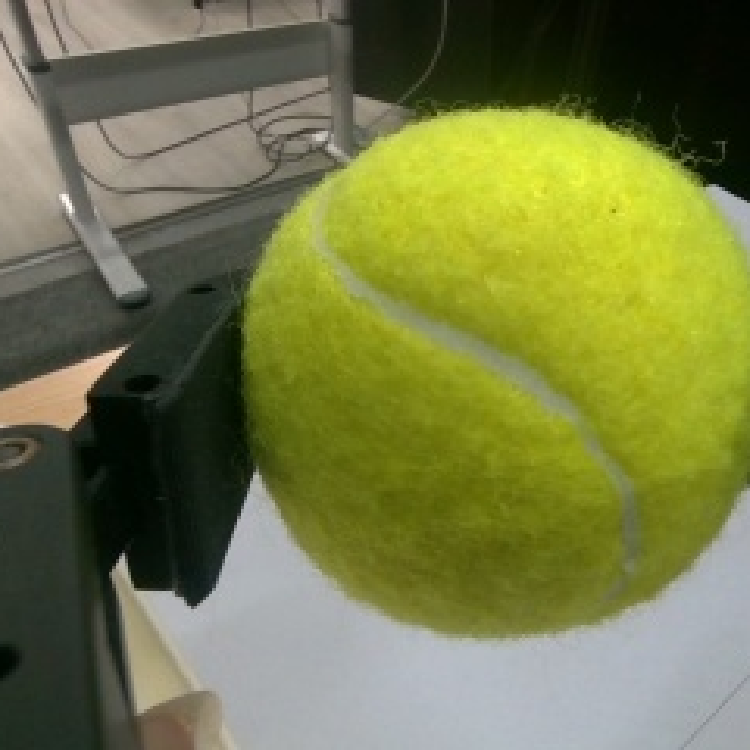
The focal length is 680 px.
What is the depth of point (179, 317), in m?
0.094
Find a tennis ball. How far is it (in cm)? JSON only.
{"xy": [507, 345], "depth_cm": 7.0}
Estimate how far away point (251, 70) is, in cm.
169.3
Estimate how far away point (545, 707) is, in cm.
28.8
